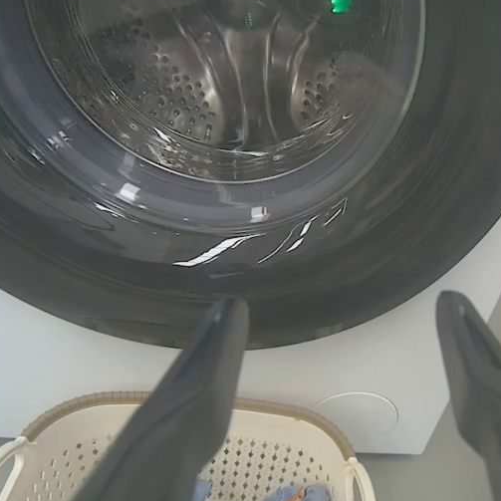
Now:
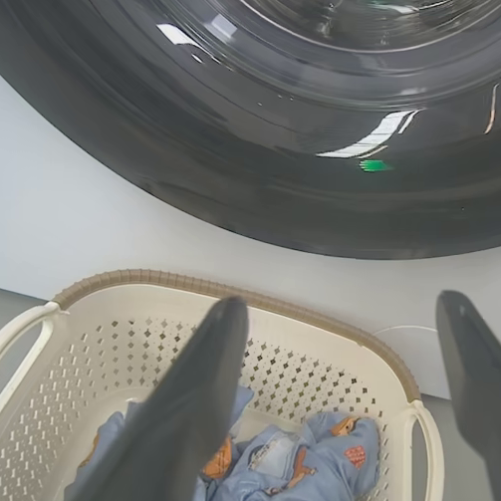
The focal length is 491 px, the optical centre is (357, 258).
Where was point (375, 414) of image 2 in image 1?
[323, 479]
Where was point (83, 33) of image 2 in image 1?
[20, 219]
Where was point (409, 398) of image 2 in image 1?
[345, 457]
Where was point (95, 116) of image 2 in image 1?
[38, 277]
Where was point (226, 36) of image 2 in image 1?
[135, 197]
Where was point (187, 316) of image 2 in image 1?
hidden
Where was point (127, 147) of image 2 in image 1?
[68, 297]
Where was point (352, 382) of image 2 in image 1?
[299, 455]
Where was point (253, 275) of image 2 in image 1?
hidden
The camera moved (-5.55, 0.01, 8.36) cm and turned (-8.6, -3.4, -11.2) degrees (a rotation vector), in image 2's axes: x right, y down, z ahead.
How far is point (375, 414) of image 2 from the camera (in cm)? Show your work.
Match in image 1: (323, 479)
Lens distortion: small
Corrected for the turn = (323, 479) rotated by (8.6, 3.4, 11.2) degrees = (320, 388)
Shift in x = 320 - 375 = -55 px
Pixels from centre = 320 - 357 = -37 px
Depth = (focal length × move right - pixels from centre × move ahead) / shift = (491 × (-5.55) - (-37) × 8.36) / (-55) = (-2725.05 - (-309.32)) / (-55) = -2415.73 / (-55) = 43.9 cm
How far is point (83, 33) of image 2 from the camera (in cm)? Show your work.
Match in image 1: (20, 219)
Lens distortion: too large to triangulate
Estimated depth ≈ 26.9 cm
